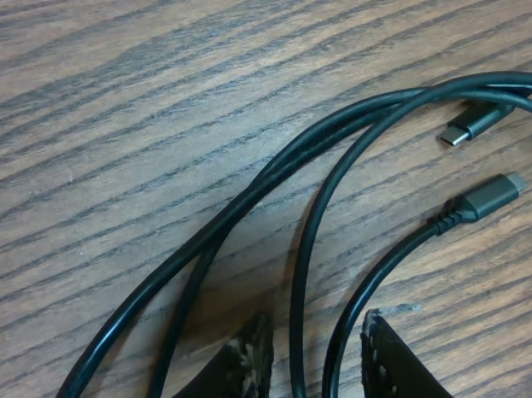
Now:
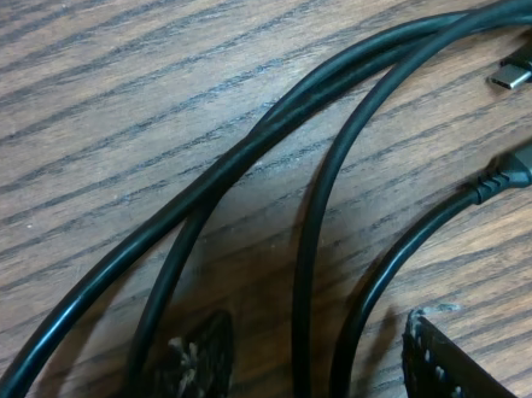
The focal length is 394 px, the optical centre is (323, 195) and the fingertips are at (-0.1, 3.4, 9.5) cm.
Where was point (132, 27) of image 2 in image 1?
[163, 98]
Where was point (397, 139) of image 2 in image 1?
[367, 184]
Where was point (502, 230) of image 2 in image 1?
[449, 256]
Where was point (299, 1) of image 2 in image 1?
[292, 79]
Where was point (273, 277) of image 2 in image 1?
[270, 293]
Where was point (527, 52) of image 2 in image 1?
[466, 117]
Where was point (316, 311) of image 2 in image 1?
[306, 319]
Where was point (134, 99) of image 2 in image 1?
[164, 154]
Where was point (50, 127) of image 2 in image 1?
[98, 175]
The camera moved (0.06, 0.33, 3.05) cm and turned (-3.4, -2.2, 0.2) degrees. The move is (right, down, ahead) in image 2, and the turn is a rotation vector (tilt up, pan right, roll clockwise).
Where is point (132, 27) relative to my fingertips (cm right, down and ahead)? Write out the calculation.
In image 1: (163, 98)
Lens distortion: small
With the camera's turn undone = (163, 98) rotated by (3.4, 2.2, -0.2) degrees = (178, 75)
Shift in y = 75 - 27 = 48 px
Pixels from centre = 75 - 195 = -120 px
Depth = (focal length × move down - pixels from centre × move ahead) / shift = (394 × 0.33 - (-120) × 3.05) / 48 = (130.02 - (-366)) / 48 = 496.02 / 48 = 10.3 cm
Right of the camera ≈ -5.1 cm
Down from the camera ≈ -4.5 cm
From the fingertips = (right, down, depth) - fingertips = (-5.1, -4.5, 10.3) - (-0.1, 3.4, 9.5) = (-5.0, -7.9, 0.8) cm
Would closing now pinch that exact spot? no
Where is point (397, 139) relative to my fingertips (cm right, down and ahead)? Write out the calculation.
In image 1: (367, 184)
Lens distortion: small
With the camera's turn undone = (367, 184) rotated by (3.4, 2.2, -0.2) degrees = (382, 160)
Shift in y = 160 - 139 = 21 px
Pixels from centre = 160 - 195 = -35 px
Depth = (focal length × move down - pixels from centre × move ahead) / shift = (394 × 0.33 - (-35) × 3.05) / 21 = (130.02 - (-106.75)) / 21 = 236.77 / 21 = 11.3 cm
Right of the camera = (x - centre x) × depth / focal length = (397 - 323) × 11.3 / 394 = 2.1 cm
Down from the camera = (y - centre y) × depth / focal length = (139 - 195) × 11.3 / 394 = -1.6 cm
From the fingertips = (right, down, depth) - fingertips = (2.1, -1.6, 11.3) - (-0.1, 3.4, 9.5) = (2.2, -5.0, 1.8) cm
Would closing now pinch that exact spot? no
